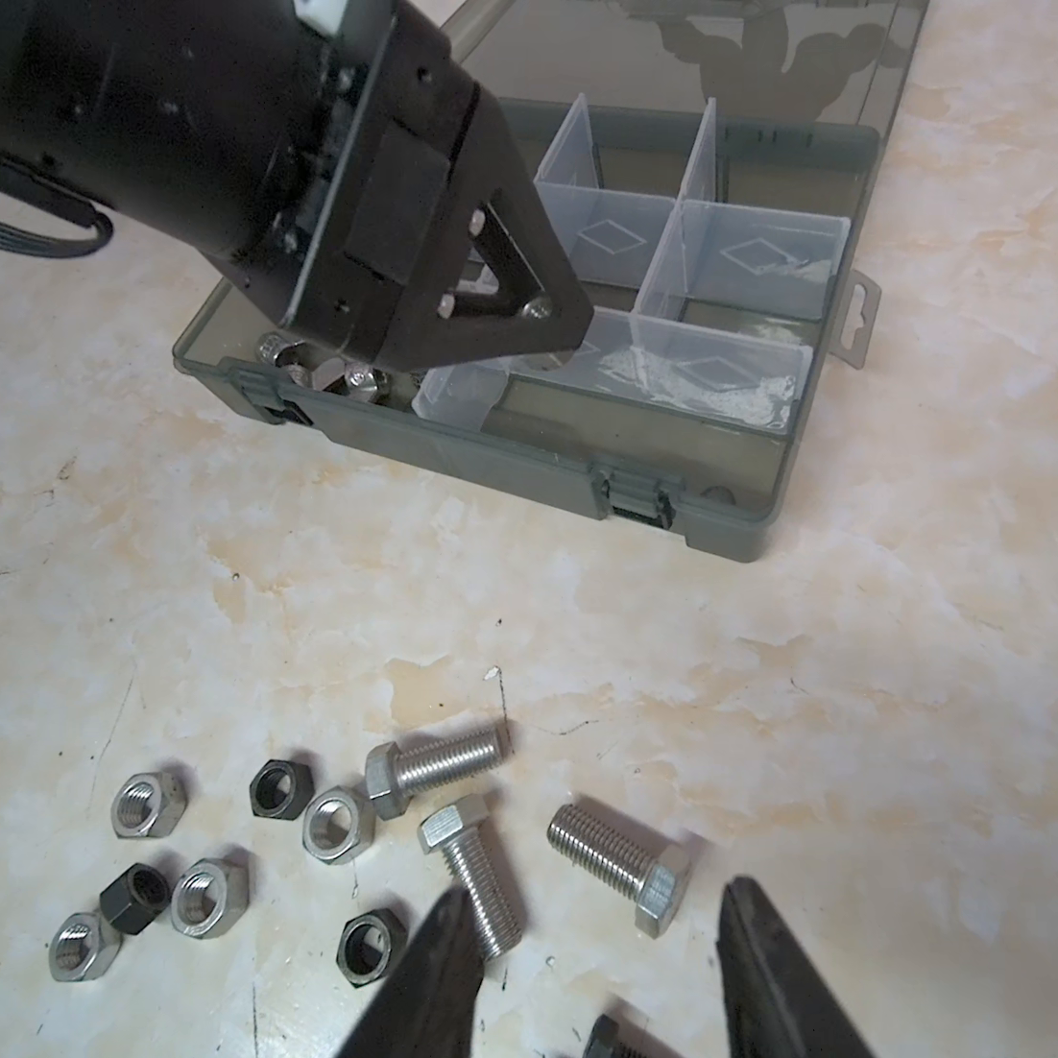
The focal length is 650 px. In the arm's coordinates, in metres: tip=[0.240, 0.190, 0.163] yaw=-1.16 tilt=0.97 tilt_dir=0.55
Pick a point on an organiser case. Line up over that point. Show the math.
Organiser case: pixel (497, 468)
Going straight down, the gripper lands at: (667, 915)
Error right in the picture ≈ -0.062 m
Error up in the picture ≈ 0.159 m
Picture right, in the arm's axes = (cos(yaw), sin(yaw)) = (cos(-1.16), sin(-1.16)) = (0.399, -0.917)
Picture up, in the arm's axes = (-sin(yaw), cos(yaw)) = (0.917, 0.399)
Move = error right * picture right + error up * picture up = -0.062 * (0.399, -0.917) + 0.159 * (0.917, 0.399) = (0.121, 0.120) m
Target = tip + move = (0.240, 0.190) + (0.121, 0.120) = (0.361, 0.310) m
Distance to move = sqrt(0.121^2 + 0.120^2) = 0.170 m
Lined up before moving (within 0.02 m)? 0.170 >= 0.02, so no
